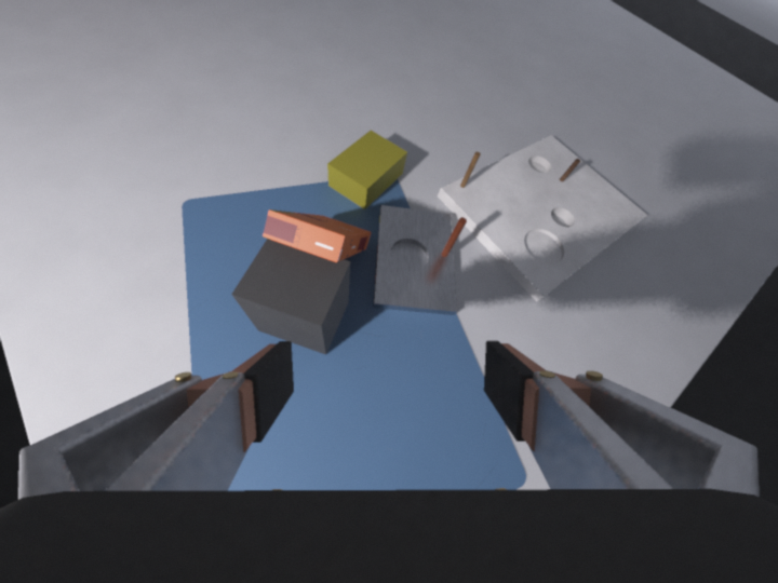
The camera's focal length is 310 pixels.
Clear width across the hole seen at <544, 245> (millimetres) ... 44 mm
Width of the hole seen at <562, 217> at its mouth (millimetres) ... 28 mm
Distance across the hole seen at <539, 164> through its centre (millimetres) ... 30 mm
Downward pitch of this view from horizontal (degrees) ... 62 deg
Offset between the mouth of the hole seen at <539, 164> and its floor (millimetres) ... 9 mm
